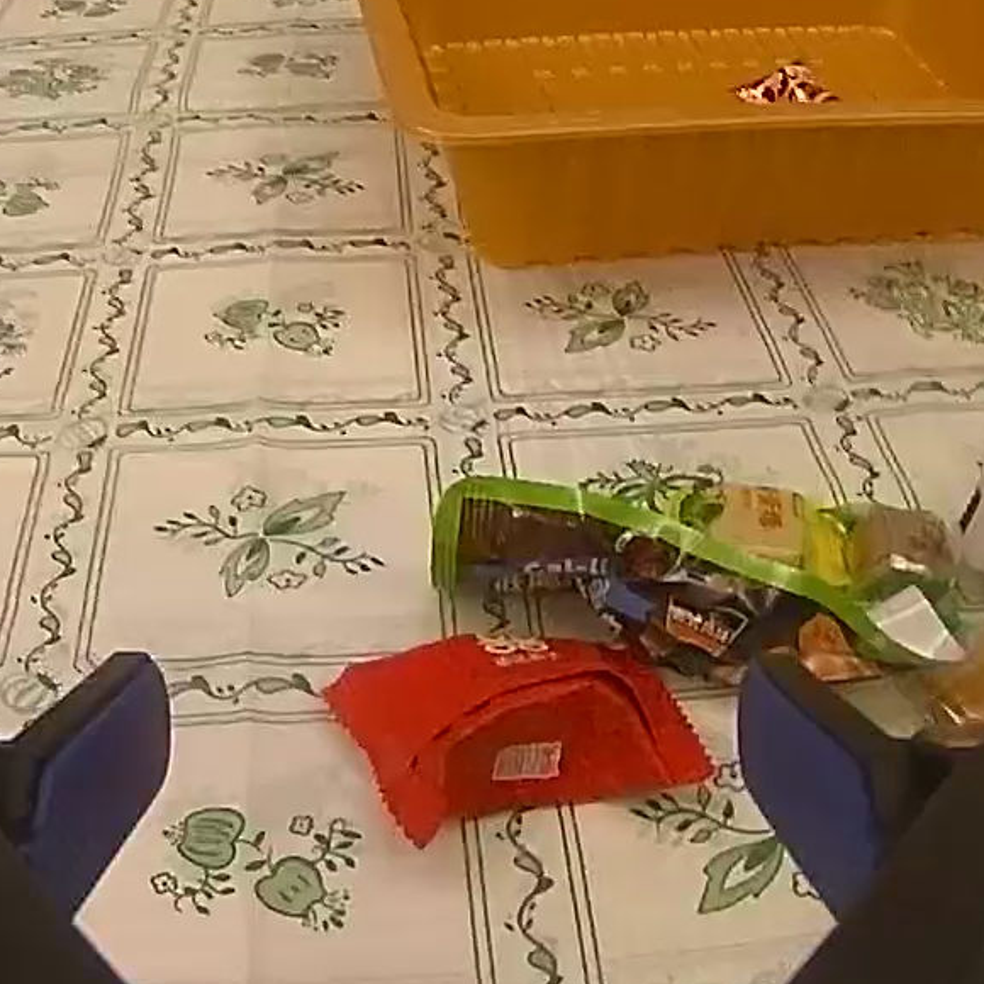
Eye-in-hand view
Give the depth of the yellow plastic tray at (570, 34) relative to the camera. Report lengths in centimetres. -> 51.7 centimetres
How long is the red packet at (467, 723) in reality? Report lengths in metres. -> 0.061 metres
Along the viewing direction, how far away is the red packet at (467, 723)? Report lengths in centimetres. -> 22.8 centimetres
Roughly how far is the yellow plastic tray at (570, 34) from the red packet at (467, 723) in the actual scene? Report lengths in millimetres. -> 358 millimetres
